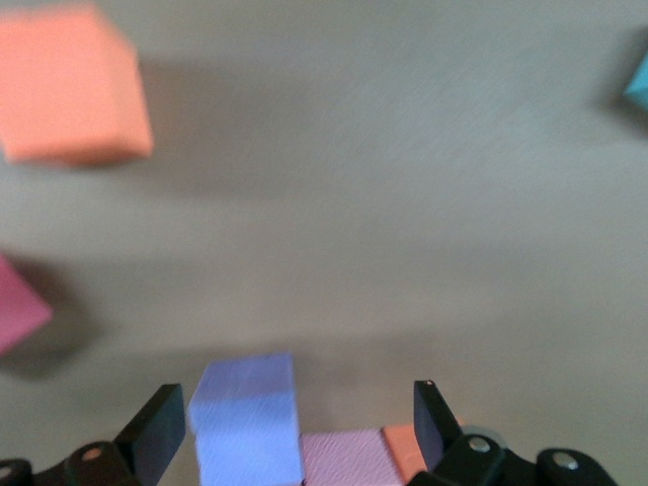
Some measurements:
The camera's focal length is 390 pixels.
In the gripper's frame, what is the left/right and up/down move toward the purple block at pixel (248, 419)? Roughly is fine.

3 cm left, 5 cm down

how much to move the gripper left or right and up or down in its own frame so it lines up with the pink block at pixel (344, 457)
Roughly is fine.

2 cm right, 10 cm down

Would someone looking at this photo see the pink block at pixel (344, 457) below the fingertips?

yes

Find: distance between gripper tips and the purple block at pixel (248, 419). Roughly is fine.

8 cm

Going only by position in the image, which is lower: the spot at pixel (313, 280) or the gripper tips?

the gripper tips

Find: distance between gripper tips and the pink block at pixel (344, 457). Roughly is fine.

14 cm

